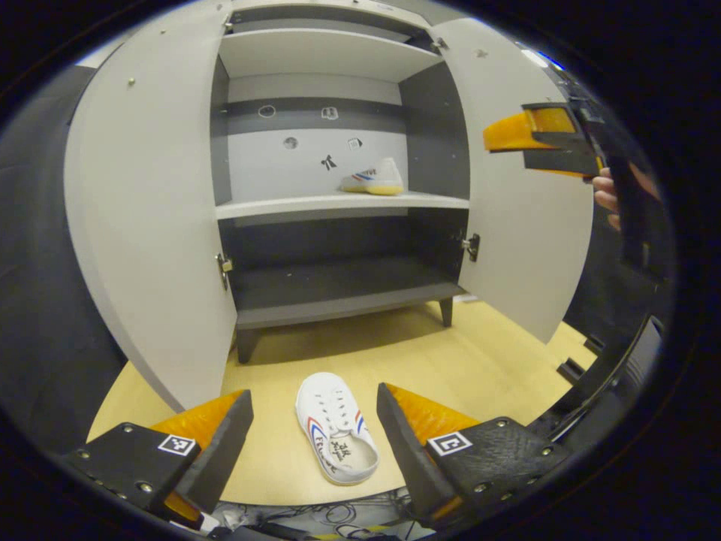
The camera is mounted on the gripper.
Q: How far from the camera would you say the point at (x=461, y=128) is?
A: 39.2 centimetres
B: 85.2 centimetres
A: A
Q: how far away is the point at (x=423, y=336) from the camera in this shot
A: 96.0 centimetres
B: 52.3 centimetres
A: B
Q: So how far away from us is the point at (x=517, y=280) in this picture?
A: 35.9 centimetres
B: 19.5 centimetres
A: A
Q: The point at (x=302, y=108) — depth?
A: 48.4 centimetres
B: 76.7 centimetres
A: A
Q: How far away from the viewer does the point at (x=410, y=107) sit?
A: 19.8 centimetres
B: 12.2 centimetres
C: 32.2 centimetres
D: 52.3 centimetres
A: D
